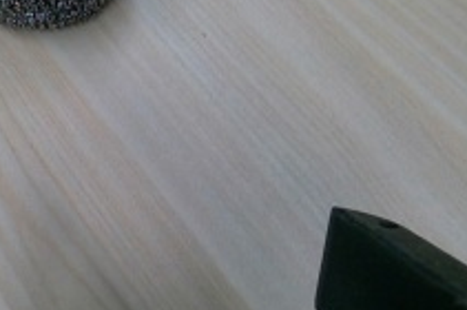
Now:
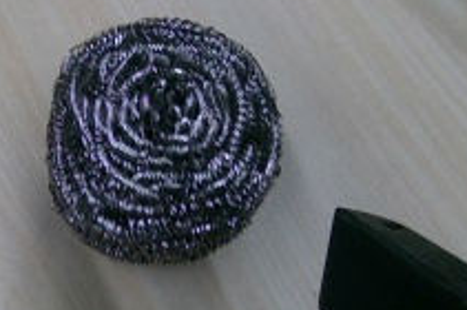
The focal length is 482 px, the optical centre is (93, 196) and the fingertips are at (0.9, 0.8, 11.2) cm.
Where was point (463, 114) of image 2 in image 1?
out of view
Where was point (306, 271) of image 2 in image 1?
[192, 17]
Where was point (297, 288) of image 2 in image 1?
[186, 31]
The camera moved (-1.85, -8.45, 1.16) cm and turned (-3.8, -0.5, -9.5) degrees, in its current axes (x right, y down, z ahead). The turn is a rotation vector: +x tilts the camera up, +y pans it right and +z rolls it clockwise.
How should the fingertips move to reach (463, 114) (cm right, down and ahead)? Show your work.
Match in image 1: out of view, so can't triangulate
Estimated depth ≈ 14.5 cm
Right of the camera ≈ 11.3 cm
Down from the camera ≈ -2.5 cm
From the fingertips = (right, down, depth) - fingertips = (11.3, -2.5, 14.5) - (0.9, 0.8, 11.2) = (10.4, -3.3, 3.3) cm
Would the fingertips close on that exact spot? no
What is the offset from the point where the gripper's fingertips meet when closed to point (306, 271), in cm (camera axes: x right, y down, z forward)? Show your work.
Match in image 1: (192, 17)
Lens distortion: small
Without the rotation = (192, 17) rotated by (3.8, 0.5, 9.5) degrees = (231, -1)
Disparity in y = -1 - 271 = -272 px
Pixels from centre = -1 - 196 = -197 px
Depth = (focal length · move down - pixels from centre · move ahead) / disparity = (482 · (-8.45) - (-197) · 1.16) / (-272) = (-4072.9 - (-228.52)) / (-272) = -3844.38 / (-272) = 14.1 cm
Right of the camera = (x - centre x) · depth / focal length = (306 - 93) · 14.1 / 482 = 6.2 cm
Down from the camera = (y - centre y) · depth / focal length = (271 - 196) · 14.1 / 482 = 2.2 cm
From the fingertips = (right, down, depth) - fingertips = (6.2, 2.2, 14.1) - (0.9, 0.8, 11.2) = (5.3, 1.4, 2.9) cm
Would the fingertips close on that exact spot? no
